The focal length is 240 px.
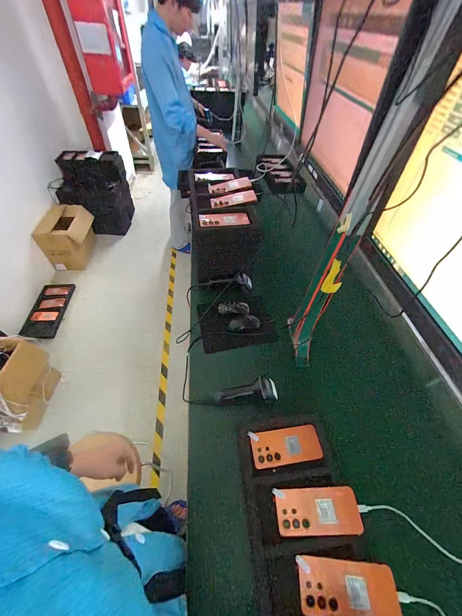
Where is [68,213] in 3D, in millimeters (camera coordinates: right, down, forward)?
(-1235, -715, 1807)

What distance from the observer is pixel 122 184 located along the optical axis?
2.025 meters

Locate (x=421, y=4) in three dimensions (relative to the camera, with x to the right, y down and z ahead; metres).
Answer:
(0.238, -0.379, 0.297)

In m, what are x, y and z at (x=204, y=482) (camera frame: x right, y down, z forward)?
(-0.062, 0.409, 0.559)

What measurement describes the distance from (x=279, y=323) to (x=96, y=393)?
3.992ft

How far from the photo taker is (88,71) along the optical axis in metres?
1.663

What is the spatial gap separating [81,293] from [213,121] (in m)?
1.653

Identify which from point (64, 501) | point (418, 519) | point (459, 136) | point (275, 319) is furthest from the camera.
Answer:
point (275, 319)

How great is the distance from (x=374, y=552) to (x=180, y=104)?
6.382 feet

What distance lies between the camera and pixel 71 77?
1.752 m

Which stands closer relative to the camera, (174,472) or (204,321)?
(204,321)

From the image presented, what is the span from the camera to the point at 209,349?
2.561ft

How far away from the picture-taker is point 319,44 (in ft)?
1.768

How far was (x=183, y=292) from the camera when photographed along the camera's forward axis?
1.852m

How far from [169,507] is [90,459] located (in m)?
0.730

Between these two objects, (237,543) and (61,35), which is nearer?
(237,543)

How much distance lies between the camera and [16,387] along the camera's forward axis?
1132 millimetres

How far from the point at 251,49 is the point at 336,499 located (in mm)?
2664

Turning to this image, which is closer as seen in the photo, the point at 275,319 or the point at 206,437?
the point at 206,437

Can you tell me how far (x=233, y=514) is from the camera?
51.8cm

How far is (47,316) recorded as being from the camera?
1582mm

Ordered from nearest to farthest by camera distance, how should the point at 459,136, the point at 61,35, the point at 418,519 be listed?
1. the point at 459,136
2. the point at 418,519
3. the point at 61,35

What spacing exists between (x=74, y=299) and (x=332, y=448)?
5.989 feet
